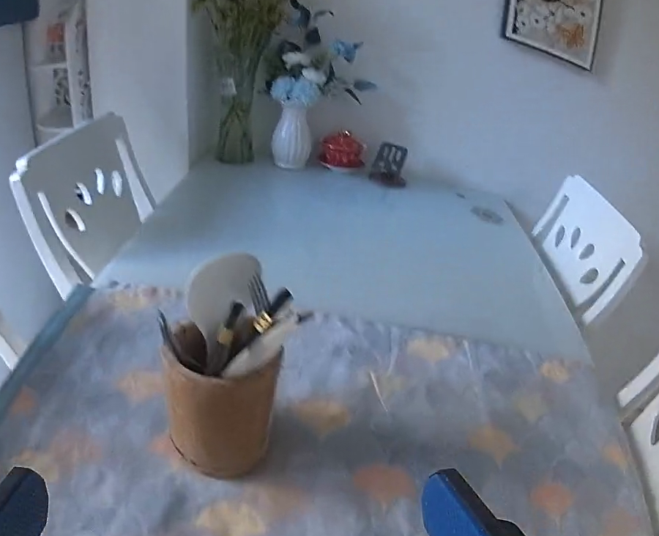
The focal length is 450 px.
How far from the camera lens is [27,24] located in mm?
934

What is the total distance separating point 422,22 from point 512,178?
46.8 centimetres

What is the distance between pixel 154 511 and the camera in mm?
313

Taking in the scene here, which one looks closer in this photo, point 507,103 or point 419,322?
point 419,322

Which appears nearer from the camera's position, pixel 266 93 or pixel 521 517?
pixel 521 517

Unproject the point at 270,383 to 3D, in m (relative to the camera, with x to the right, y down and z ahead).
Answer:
(-0.043, 0.087, 0.328)

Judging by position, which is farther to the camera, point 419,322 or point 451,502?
point 419,322

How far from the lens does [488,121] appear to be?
1084 millimetres

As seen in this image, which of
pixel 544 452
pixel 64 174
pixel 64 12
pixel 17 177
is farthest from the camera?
pixel 64 12

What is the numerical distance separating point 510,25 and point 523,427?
0.927m

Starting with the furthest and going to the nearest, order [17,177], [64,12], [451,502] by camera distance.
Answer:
[64,12], [17,177], [451,502]

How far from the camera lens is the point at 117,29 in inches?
32.46

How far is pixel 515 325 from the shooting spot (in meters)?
0.657

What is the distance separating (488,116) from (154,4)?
32.50 inches

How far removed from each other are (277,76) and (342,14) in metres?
0.227

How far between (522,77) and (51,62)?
115.7 centimetres

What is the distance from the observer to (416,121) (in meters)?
1.096

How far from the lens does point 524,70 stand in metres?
1.002

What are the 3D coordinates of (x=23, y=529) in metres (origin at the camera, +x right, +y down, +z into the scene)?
(-0.067, 0.058, 0.071)

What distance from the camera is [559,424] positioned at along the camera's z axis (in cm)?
48.4

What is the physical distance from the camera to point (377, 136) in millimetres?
1114

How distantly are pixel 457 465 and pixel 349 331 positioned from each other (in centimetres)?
21.6

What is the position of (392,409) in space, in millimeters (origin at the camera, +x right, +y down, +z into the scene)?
(72, 148, 466)
